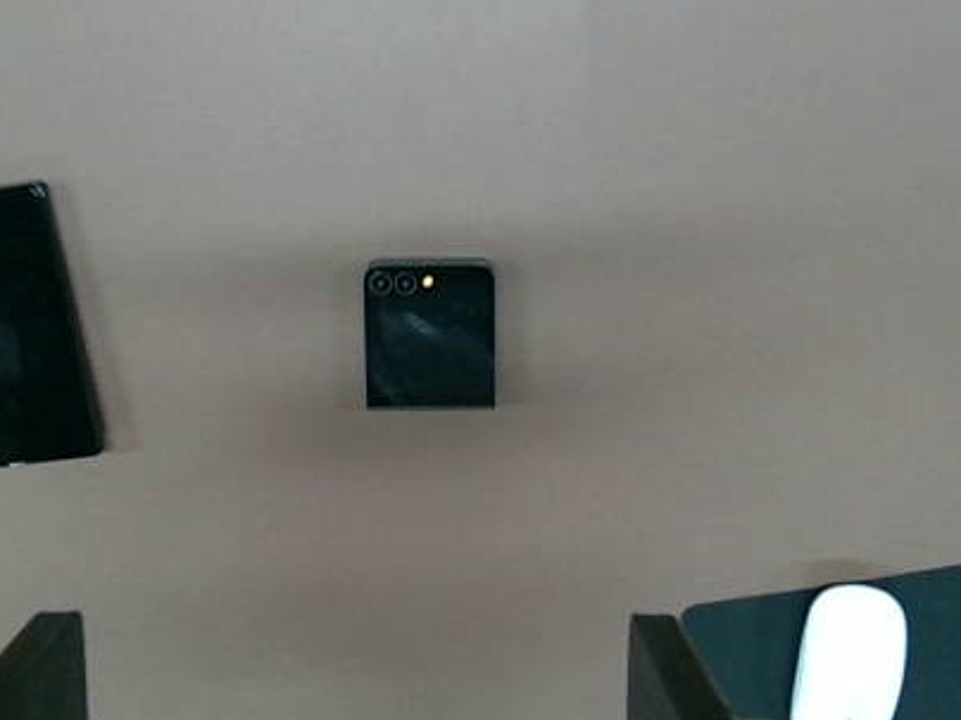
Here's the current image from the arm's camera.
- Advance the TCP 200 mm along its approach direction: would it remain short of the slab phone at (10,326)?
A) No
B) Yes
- B
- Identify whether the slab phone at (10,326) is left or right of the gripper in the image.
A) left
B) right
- A
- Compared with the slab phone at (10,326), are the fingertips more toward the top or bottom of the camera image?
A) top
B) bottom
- B
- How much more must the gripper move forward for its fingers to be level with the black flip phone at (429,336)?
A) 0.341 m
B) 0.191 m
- A
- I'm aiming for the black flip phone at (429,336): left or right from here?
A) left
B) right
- B
